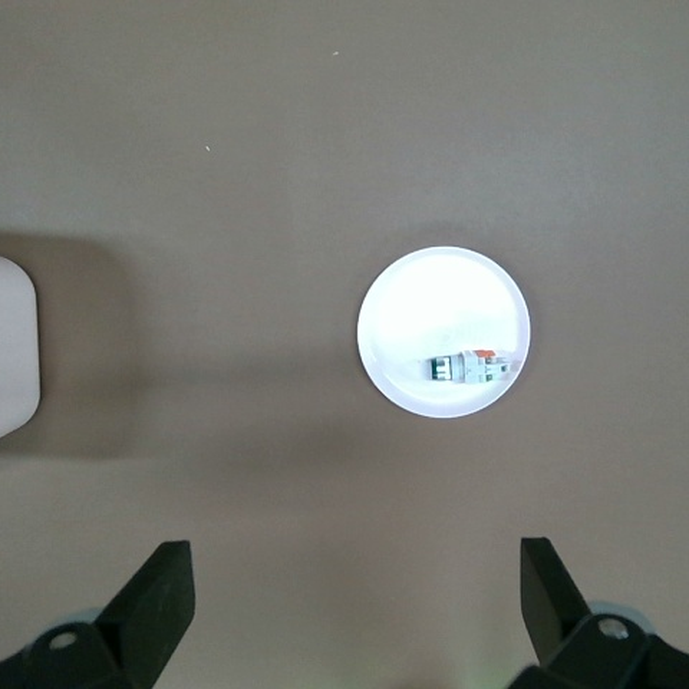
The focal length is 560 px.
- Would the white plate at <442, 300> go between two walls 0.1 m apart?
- No
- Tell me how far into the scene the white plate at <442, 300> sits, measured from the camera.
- 60.5 cm.
